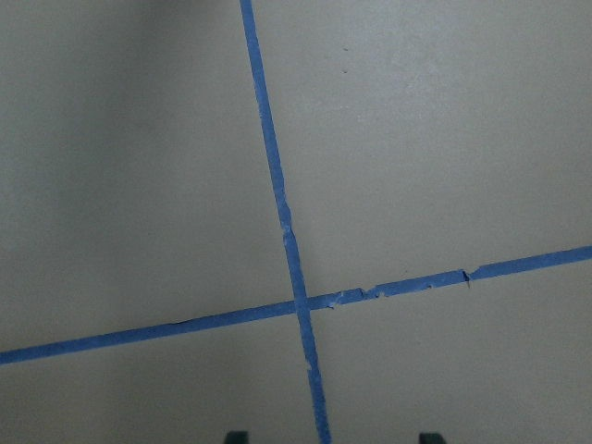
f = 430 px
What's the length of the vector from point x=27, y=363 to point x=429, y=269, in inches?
12.9 in
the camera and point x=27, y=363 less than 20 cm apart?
No
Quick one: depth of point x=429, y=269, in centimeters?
32.9 cm
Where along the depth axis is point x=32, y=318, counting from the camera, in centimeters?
34.9 cm
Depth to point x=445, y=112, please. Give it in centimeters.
35.3 cm
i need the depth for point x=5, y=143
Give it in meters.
0.382 m
